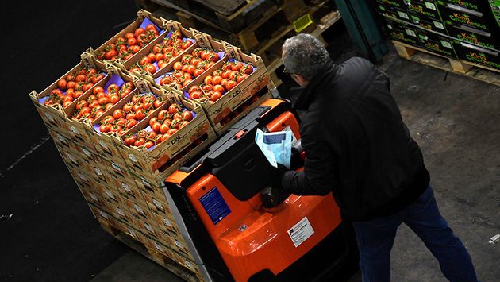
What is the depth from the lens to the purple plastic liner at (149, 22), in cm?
902.3
